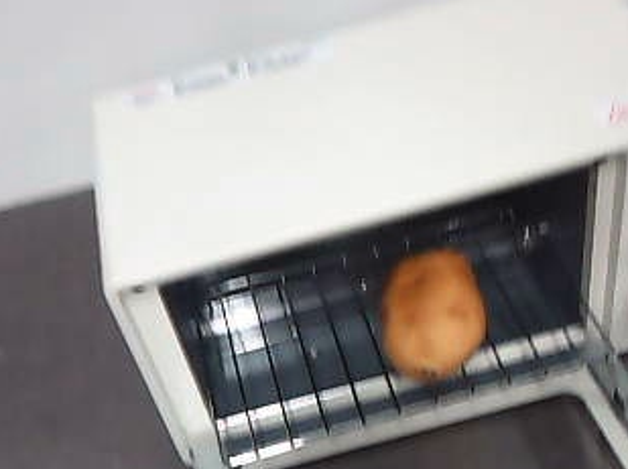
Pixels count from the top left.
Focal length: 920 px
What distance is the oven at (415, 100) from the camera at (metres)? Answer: 0.556 metres, roughly.
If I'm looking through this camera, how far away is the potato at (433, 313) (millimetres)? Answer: The camera is 535 millimetres from the potato at (433, 313).
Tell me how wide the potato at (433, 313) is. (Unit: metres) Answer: 0.059 metres wide.
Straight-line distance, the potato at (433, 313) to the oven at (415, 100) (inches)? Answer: It comes to 5.2 inches.
